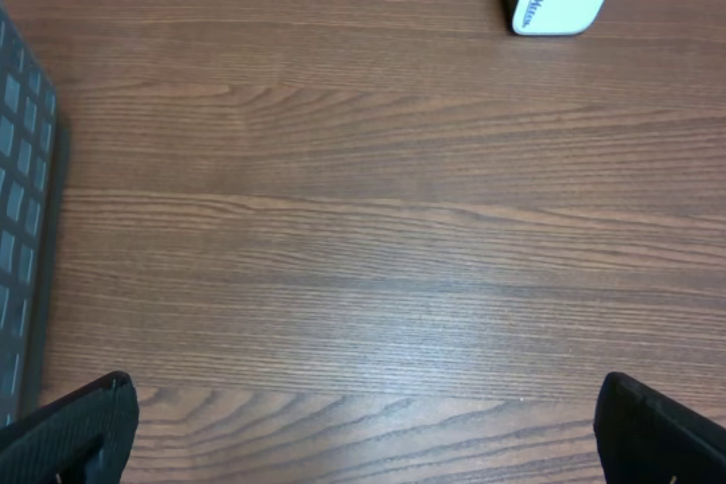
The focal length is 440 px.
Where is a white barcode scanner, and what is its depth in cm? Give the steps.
Pixel: (565, 22)
Edge pixels: (511, 18), (594, 18)
Size in the image = 594 - 511 = 83 px
Actual size ≈ 8.9 cm
Depth = focal length * actual size / size in the image = 440 * 8.9 / 83 = 47.2 cm
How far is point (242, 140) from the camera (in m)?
0.404
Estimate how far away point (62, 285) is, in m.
0.345
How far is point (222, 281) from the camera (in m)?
0.351
